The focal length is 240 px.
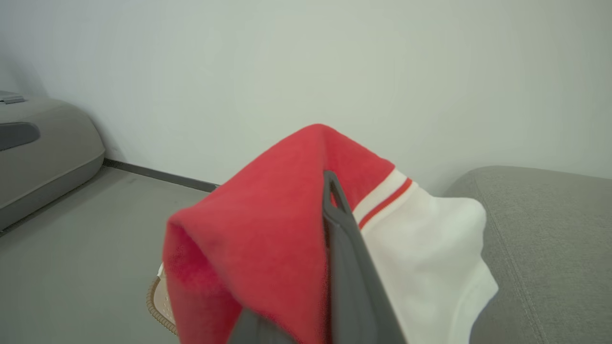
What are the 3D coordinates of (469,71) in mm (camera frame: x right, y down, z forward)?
(310, -185, 441)

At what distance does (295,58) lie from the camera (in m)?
0.544

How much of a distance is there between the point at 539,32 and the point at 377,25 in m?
0.269

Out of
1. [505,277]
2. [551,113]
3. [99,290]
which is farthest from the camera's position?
[99,290]

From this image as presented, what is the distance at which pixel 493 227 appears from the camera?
329 mm

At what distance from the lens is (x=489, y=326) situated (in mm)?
258

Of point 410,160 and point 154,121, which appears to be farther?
point 154,121

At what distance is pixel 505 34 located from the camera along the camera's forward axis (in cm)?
39.4

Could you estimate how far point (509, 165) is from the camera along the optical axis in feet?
1.628

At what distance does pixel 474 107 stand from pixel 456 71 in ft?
0.272

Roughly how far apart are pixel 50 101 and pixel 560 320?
1.442 meters

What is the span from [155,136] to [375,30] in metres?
0.794

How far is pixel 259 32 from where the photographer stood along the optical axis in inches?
21.33

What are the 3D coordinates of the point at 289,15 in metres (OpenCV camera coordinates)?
(-0.032, -0.328, 0.501)

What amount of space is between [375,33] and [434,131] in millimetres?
240

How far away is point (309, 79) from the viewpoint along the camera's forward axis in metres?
0.558

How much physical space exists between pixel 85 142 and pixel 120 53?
450mm

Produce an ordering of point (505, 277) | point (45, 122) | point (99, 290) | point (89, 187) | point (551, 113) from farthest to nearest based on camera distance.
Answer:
point (89, 187) → point (45, 122) → point (99, 290) → point (551, 113) → point (505, 277)

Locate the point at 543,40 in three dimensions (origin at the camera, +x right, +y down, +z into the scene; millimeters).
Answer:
(401, -218, 379)

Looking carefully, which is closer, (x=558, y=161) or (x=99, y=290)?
(x=558, y=161)

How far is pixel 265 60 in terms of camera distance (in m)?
0.570

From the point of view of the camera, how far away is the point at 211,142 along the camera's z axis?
0.773 m

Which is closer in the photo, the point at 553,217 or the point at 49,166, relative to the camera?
the point at 553,217
